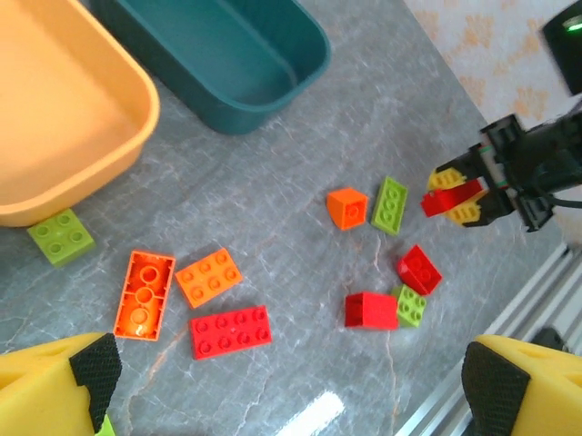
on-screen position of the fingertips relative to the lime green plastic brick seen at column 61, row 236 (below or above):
below
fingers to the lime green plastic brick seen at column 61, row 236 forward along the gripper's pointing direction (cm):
16.1
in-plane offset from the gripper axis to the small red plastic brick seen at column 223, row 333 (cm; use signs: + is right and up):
(-5.5, -13.7)
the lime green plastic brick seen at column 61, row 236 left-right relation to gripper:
left
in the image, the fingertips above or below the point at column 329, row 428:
above
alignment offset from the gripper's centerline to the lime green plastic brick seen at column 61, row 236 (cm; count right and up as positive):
(-17.2, -5.5)
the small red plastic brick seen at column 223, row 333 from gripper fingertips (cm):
20.9
